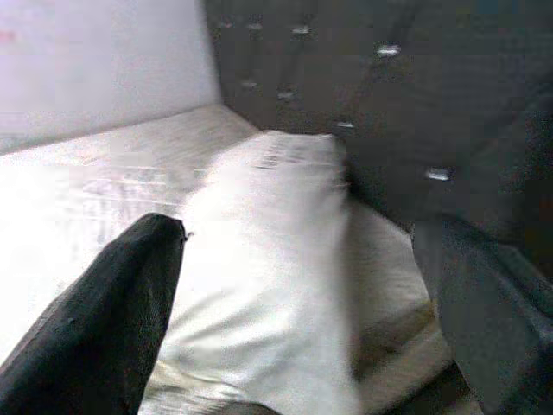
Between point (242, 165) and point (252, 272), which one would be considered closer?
point (252, 272)

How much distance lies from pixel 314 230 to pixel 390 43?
34.5cm

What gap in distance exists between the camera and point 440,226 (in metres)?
0.09

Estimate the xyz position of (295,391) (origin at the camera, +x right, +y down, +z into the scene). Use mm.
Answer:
(25, 220, 418)

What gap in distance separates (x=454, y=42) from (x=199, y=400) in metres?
0.59

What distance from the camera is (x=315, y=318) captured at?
15.95 inches

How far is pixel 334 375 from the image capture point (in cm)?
39.6

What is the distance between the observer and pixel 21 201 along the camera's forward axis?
40.79 inches

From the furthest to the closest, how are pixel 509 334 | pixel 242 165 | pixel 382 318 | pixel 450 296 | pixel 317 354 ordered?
1. pixel 242 165
2. pixel 382 318
3. pixel 317 354
4. pixel 450 296
5. pixel 509 334

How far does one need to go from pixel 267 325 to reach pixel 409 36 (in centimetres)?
47.8

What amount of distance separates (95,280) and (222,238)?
0.44 meters

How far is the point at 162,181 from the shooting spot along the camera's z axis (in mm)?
1033

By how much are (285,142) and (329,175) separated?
13.9cm

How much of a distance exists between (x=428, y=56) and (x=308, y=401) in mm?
505

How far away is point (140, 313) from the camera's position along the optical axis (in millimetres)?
73

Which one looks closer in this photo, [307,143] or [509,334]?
[509,334]

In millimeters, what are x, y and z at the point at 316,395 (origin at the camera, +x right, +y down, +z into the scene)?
(48, 220, 407)

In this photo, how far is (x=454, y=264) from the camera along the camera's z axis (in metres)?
0.08

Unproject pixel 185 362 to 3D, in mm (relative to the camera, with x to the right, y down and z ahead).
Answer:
(-117, 205, 459)

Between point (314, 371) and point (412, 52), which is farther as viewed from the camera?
point (412, 52)

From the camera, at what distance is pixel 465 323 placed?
0.261ft

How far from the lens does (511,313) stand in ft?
0.21

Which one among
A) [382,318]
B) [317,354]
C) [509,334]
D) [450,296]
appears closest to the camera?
[509,334]
